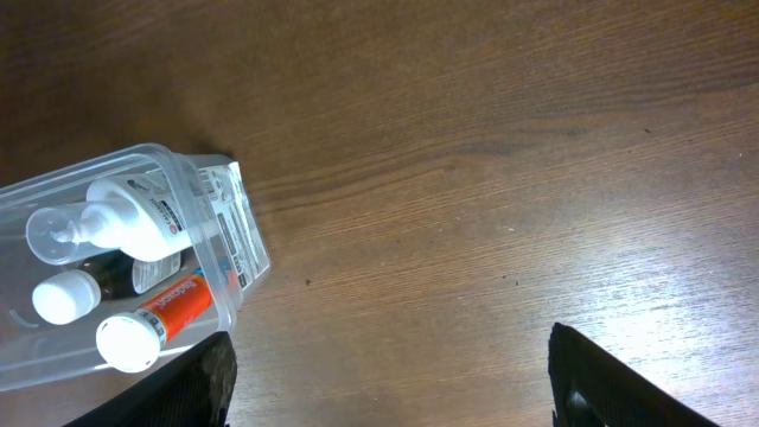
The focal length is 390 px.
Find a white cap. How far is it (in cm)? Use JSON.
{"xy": [67, 295], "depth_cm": 23.1}
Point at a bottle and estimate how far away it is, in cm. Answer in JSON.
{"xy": [112, 276], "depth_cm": 26.3}
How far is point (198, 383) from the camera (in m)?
0.071
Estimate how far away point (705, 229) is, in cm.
28.8
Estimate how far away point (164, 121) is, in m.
0.324
